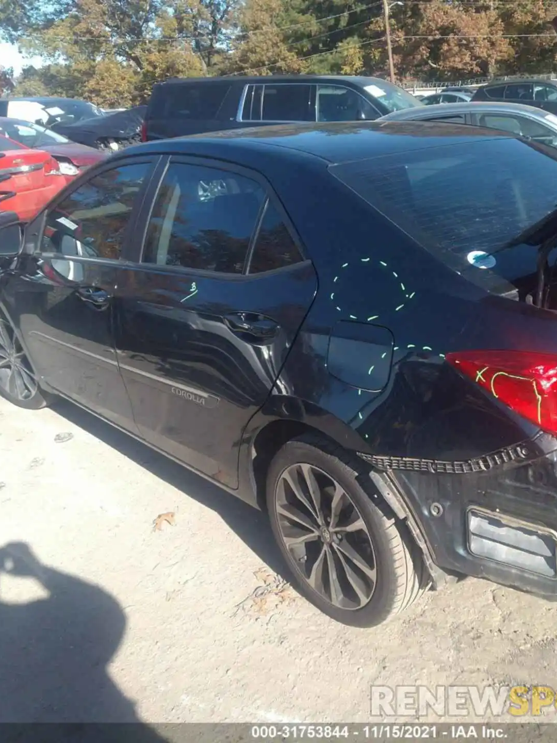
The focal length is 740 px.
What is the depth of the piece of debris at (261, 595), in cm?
304.7
